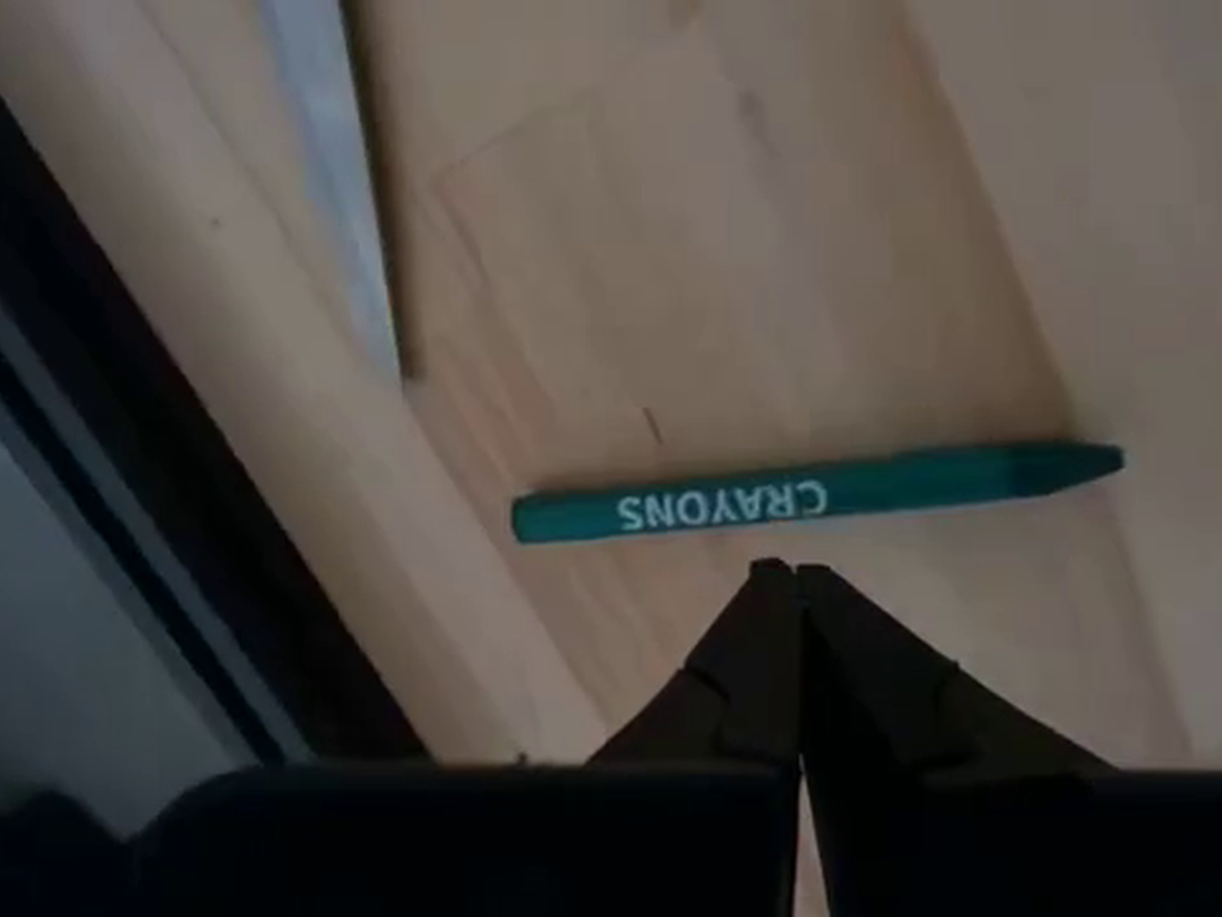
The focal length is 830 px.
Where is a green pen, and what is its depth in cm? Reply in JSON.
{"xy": [958, 475], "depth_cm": 11.2}
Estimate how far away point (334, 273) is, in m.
0.13
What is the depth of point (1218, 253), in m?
0.10
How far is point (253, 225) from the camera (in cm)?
12.8
